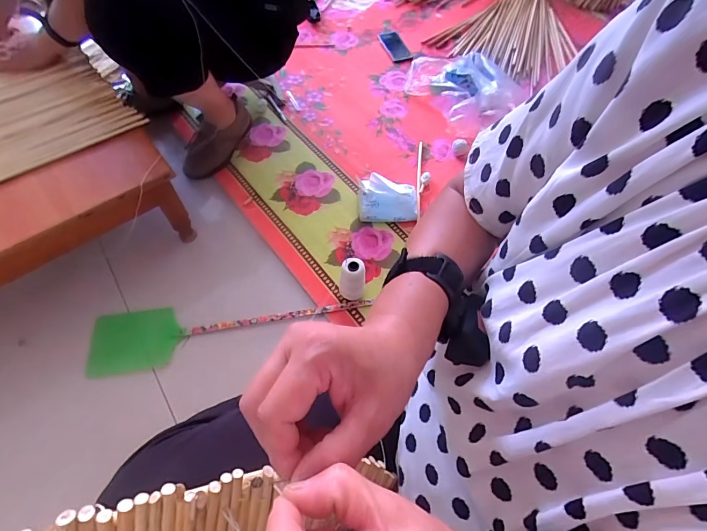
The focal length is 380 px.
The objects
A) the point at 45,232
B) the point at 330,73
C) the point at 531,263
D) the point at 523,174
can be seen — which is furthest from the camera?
the point at 330,73

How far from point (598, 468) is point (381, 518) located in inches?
5.45

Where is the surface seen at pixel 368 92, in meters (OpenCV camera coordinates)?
(0.044, -0.509, 1.119)

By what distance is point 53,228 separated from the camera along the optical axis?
0.640m

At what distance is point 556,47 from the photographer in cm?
138.8

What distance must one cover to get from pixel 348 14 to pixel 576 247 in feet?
4.354

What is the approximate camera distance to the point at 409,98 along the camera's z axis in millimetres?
1117

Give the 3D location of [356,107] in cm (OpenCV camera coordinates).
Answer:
(1.0, -44.8, 107.8)

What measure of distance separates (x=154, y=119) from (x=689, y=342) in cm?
120.3

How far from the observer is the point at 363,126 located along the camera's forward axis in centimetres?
106.1

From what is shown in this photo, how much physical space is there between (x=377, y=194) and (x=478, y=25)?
0.919m

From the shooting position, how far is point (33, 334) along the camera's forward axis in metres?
0.799

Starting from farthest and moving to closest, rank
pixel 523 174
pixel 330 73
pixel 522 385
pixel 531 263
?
pixel 330 73 > pixel 523 174 > pixel 531 263 > pixel 522 385

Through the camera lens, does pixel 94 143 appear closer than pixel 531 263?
No

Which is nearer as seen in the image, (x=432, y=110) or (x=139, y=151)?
(x=139, y=151)

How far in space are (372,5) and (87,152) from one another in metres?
1.073

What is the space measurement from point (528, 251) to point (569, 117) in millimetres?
92

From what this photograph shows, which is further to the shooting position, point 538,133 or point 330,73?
point 330,73

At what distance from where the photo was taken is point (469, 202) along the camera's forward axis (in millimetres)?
360

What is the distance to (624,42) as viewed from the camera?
21.3cm

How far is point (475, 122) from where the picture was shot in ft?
3.363

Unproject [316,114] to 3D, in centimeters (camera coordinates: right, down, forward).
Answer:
(-10.5, -43.0, 107.9)

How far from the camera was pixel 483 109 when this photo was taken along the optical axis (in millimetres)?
1030
